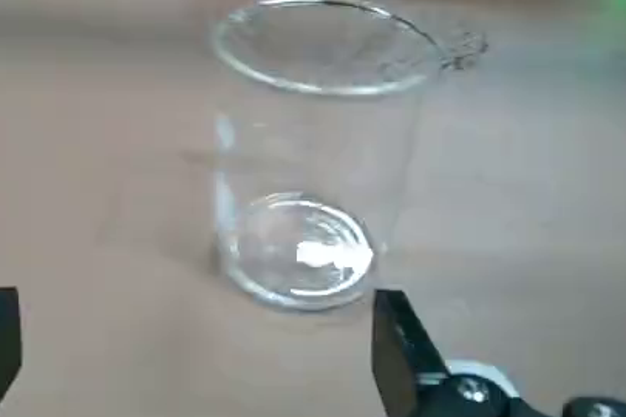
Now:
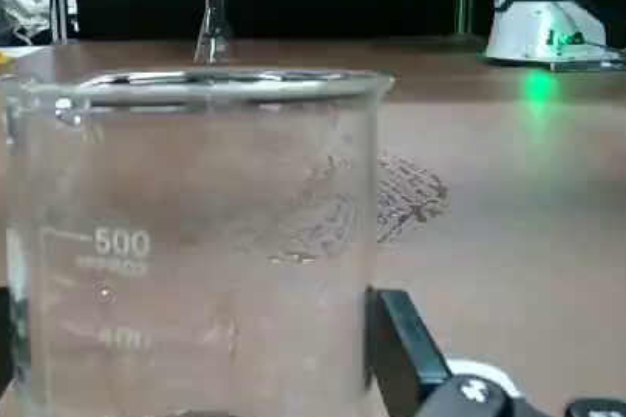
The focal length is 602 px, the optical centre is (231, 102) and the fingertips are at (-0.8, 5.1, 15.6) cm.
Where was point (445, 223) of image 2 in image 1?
[478, 73]
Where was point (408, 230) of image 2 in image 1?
[447, 75]
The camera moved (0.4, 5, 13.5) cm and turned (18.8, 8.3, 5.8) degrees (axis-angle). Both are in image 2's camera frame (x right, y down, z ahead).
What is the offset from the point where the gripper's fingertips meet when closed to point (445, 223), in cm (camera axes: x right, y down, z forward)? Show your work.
Match in image 1: (478, 73)
Lens distortion: small
Without the rotation = (478, 73) rotated by (-18.8, -8.3, -5.8) degrees = (393, 251)
Disparity in x = 393 - 445 = -52 px
Pixels from centre = 393 - 231 = 162 px
Depth = (focal length * move right - pixels from centre * move ahead) / disparity = (602 * 0.4 - 162 * 13.5) / (-52) = (240.8 - 2187) / (-52) = -1946.2 / (-52) = 37.4 cm
Right of the camera = (x - centre x) * depth / focal length = (445 - 231) * 37.4 / 602 = 13.3 cm
Down from the camera = (y - centre y) * depth / focal length = (223 - 102) * 37.4 / 602 = 7.5 cm
Offset = (right, down, depth) - fingertips = (13.3, 7.5, 37.4) - (-0.8, 5.1, 15.6) = (14.1, 2.4, 21.8) cm
Between the fingers? no
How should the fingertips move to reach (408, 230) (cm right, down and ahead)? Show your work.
Match in image 1: (447, 75)
Lens distortion: small
Without the rotation = (447, 75) rotated by (-18.8, -8.3, -5.8) degrees = (364, 257)
Disparity in x = 364 - 408 = -44 px
Pixels from centre = 364 - 231 = 133 px
Depth = (focal length * move right - pixels from centre * move ahead) / disparity = (602 * 0.4 - 133 * 13.5) / (-44) = (240.8 - 1795.5) / (-44) = -1554.7 / (-44) = 35.3 cm
Right of the camera = (x - centre x) * depth / focal length = (408 - 231) * 35.3 / 602 = 10.4 cm
Down from the camera = (y - centre y) * depth / focal length = (230 - 102) * 35.3 / 602 = 7.5 cm
Offset = (right, down, depth) - fingertips = (10.4, 7.5, 35.3) - (-0.8, 5.1, 15.6) = (11.2, 2.4, 19.7) cm
Between the fingers? no
